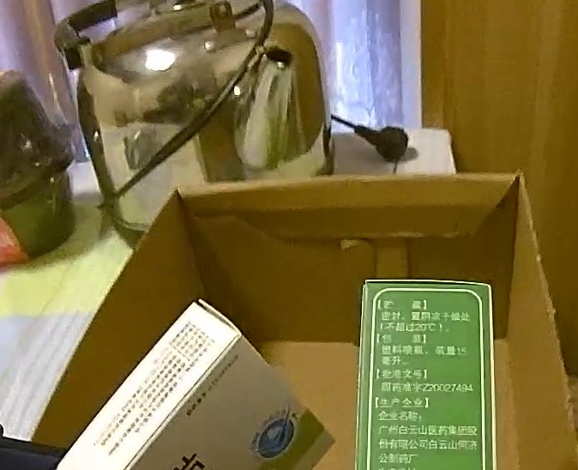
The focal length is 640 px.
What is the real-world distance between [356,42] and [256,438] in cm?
143.7

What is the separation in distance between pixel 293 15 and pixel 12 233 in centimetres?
32.6

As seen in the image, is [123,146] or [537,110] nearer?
[123,146]

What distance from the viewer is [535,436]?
0.284m

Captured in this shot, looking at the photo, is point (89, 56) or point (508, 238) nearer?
point (508, 238)

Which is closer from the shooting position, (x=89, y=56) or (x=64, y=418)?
(x=64, y=418)

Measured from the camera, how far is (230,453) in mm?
182

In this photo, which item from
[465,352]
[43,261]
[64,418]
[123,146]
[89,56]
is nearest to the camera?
[465,352]

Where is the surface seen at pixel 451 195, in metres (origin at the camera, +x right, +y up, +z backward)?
(0.092, 0.024, -0.362)

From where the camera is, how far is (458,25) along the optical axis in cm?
64.7

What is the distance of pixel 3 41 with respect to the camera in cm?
151.7

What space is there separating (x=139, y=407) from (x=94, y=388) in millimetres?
135

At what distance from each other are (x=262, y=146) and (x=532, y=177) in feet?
1.280

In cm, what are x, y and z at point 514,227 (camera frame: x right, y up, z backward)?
(13.3, 0.7, -36.6)

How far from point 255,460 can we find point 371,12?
1.424 metres

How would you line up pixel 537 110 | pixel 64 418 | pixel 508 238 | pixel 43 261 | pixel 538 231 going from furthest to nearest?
pixel 538 231
pixel 537 110
pixel 43 261
pixel 508 238
pixel 64 418

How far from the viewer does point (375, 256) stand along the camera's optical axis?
15.64 inches

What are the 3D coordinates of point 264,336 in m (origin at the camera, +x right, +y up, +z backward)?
(-0.018, -0.072, -0.455)

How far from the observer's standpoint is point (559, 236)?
2.538 ft

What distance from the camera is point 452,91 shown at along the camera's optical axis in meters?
0.690

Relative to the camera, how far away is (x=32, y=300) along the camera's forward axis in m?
0.563

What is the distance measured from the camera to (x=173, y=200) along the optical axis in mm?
397
